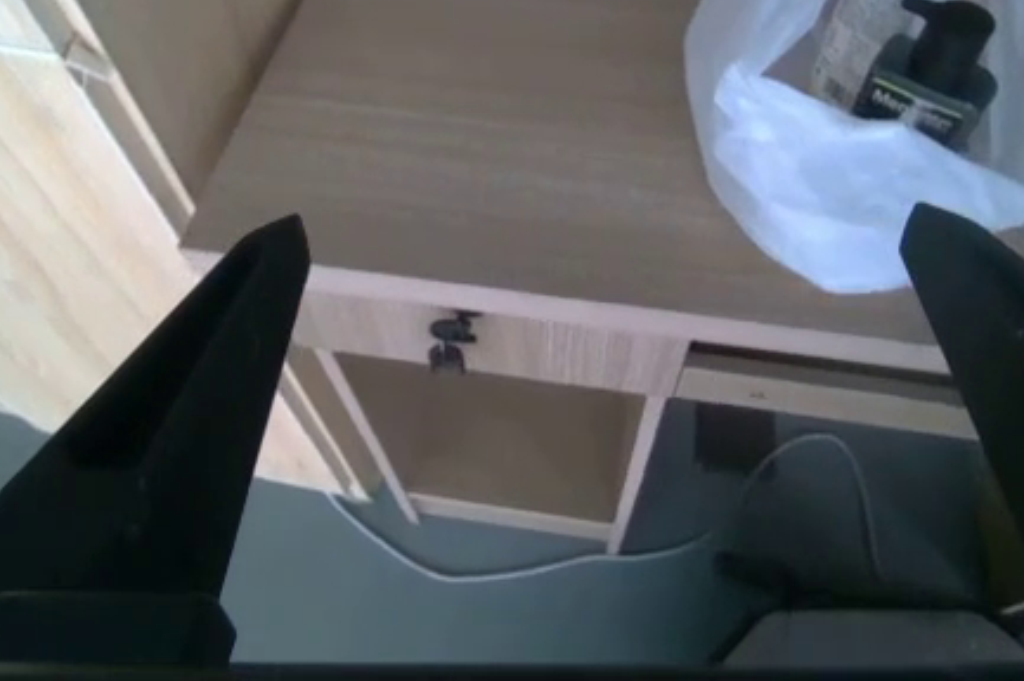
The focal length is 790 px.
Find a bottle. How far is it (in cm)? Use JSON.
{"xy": [925, 88], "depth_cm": 40.9}
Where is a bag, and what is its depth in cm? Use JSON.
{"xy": [821, 173], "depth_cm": 38.9}
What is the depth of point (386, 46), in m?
0.572
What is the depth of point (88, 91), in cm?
43.4
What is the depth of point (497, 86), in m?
0.548
